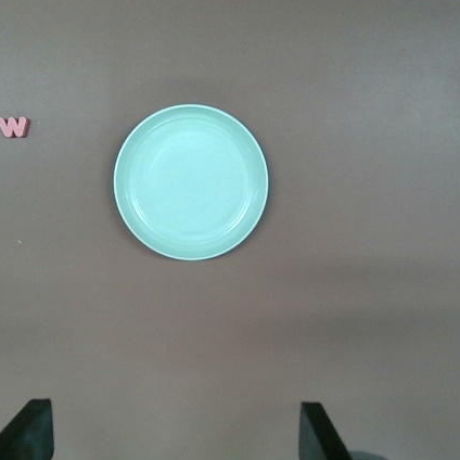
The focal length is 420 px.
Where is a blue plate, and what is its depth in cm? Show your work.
Location: (191, 170)
Endpoints: (190, 104), (190, 259)
Apparent size = 259 - 104 = 155 px
True size: about 19.8 cm
Distance from the camera = focal length * true size / apparent size = 420 * 19.8 / 155 = 53.7 cm
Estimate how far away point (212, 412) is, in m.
0.640
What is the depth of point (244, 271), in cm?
59.2
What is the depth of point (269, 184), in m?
0.567
